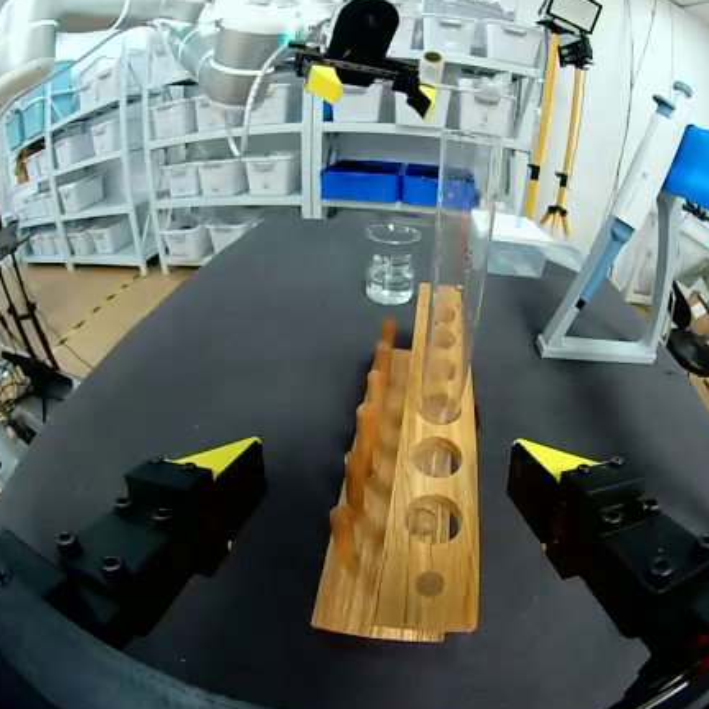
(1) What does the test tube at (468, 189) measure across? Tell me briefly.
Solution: It measures about 1.9 centimetres.
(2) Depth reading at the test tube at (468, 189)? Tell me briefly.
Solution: The depth is 10.5 centimetres.
